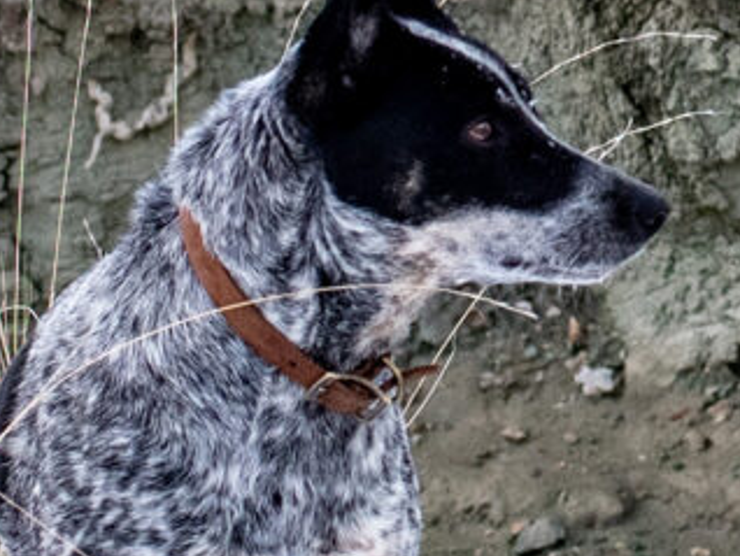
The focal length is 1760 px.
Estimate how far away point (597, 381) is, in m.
7.512
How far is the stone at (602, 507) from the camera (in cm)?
704.5
